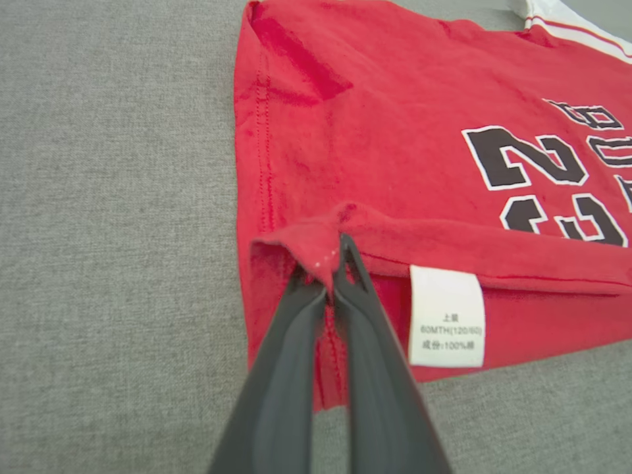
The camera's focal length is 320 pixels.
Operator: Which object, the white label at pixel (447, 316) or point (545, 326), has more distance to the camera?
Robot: point (545, 326)
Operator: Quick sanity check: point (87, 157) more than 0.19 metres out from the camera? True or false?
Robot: false
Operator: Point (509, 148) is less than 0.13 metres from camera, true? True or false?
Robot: false
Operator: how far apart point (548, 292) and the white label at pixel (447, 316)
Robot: approximately 0.076 metres
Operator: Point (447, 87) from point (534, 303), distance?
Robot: approximately 0.148 metres
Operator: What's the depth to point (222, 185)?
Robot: approximately 0.155 metres
